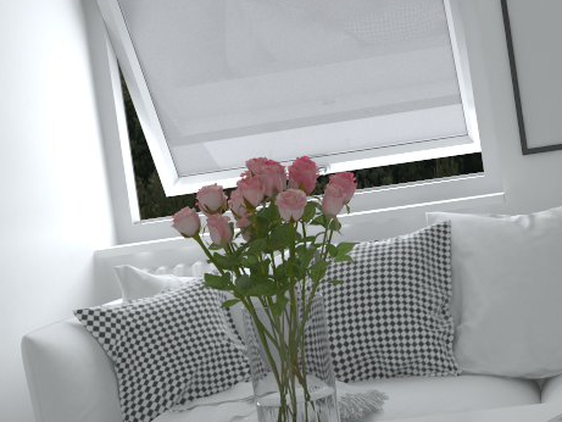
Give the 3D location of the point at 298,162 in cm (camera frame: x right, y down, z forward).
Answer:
(4, -10, 224)

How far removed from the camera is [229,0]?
12.9ft

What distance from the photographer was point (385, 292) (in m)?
3.14

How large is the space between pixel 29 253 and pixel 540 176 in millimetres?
1641

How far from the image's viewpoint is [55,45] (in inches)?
148

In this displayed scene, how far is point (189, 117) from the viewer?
4220mm

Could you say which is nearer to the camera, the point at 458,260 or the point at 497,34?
the point at 458,260

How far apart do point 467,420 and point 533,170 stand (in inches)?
58.4

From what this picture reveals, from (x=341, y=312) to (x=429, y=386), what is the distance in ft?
1.29

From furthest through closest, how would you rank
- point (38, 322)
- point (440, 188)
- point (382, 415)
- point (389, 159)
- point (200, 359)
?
point (389, 159) → point (440, 188) → point (38, 322) → point (200, 359) → point (382, 415)

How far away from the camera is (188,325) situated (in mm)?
3116

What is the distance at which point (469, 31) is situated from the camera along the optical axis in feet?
12.1

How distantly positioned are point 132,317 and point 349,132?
1.40m

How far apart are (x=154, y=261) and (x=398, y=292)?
1.07 metres

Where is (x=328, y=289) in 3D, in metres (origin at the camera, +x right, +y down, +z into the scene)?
(0.14, 0.23, 3.22)

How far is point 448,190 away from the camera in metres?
3.74

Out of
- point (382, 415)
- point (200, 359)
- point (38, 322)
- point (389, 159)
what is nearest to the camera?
point (382, 415)

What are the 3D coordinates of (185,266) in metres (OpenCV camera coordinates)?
(-0.32, 0.19, 3.73)

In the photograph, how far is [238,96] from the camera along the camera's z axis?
13.6ft

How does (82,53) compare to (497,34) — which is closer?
(497,34)

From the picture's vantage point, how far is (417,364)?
121 inches

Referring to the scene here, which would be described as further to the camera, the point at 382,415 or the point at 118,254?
the point at 118,254

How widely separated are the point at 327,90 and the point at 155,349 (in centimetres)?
142
